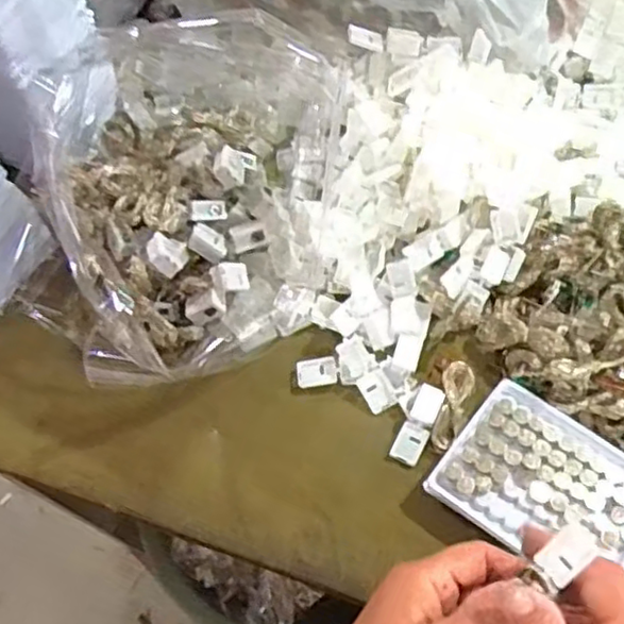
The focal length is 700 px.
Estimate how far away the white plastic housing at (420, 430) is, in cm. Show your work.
Opposite edges: (434, 386), (401, 464)
True size ≈ 5.7 cm
Size in the image = √((434 − 401)² + (464 − 386)²) = 85 px
Distance from the camera = focal length × true size ÷ size in the image = 700 × 5.7 ÷ 85 = 46.9 cm
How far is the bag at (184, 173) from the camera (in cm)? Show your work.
Opposite edges: (184, 20), (184, 379)
True size ≈ 26.4 cm
Size in the image = 379 − 20 = 359 px
Distance from the camera = focal length × true size ÷ size in the image = 700 × 26.4 ÷ 359 = 51.5 cm
